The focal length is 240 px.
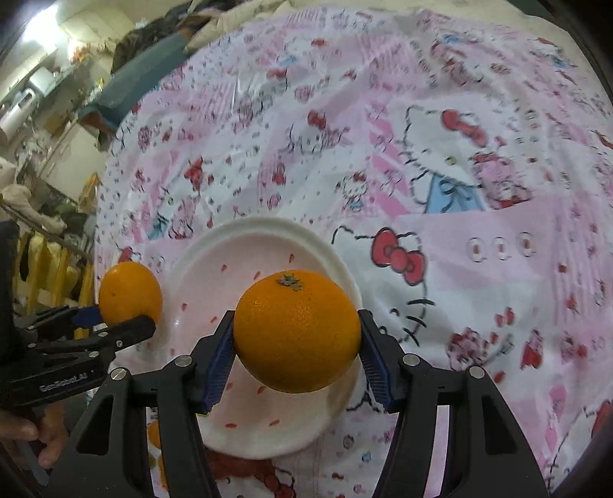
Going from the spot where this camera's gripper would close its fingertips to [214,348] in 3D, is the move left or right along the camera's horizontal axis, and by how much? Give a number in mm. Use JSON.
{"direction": "left", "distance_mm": 33}

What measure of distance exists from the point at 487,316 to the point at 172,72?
0.633m

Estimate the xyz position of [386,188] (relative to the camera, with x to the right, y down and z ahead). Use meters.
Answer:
(0.074, -0.056, 0.181)

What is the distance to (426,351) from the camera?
133 mm

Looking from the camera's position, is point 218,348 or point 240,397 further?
point 240,397

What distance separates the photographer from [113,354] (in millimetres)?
114

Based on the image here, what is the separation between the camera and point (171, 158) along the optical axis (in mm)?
329

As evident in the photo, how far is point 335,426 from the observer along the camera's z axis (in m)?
0.132

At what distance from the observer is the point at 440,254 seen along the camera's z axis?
0.143m

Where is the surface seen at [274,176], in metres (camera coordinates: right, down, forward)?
(-0.023, -0.079, 0.225)

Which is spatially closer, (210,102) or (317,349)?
(317,349)

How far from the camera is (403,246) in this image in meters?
0.157

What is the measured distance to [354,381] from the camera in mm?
126

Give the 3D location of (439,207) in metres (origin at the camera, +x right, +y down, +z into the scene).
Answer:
(0.109, -0.036, 0.156)

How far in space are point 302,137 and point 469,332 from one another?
22.8 centimetres

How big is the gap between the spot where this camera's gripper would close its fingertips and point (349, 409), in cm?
7.9

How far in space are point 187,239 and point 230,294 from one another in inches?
3.40

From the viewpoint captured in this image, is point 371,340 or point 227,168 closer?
point 371,340

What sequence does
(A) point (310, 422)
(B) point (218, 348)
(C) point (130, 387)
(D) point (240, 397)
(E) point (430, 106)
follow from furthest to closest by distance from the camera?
1. (E) point (430, 106)
2. (D) point (240, 397)
3. (A) point (310, 422)
4. (B) point (218, 348)
5. (C) point (130, 387)

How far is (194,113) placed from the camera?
33.9cm

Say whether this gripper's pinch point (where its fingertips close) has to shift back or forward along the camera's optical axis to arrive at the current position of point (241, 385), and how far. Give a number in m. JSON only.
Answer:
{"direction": "forward", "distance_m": 0.046}

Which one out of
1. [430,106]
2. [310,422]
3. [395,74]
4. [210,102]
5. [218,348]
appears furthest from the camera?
[210,102]

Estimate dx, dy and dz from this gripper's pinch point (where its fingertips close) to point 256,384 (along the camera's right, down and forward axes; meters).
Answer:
(-0.035, 0.070, 0.043)

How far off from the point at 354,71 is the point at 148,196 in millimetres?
342

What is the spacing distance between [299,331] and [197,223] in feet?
0.663

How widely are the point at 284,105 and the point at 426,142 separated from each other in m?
0.185

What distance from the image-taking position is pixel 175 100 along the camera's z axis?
0.349 meters
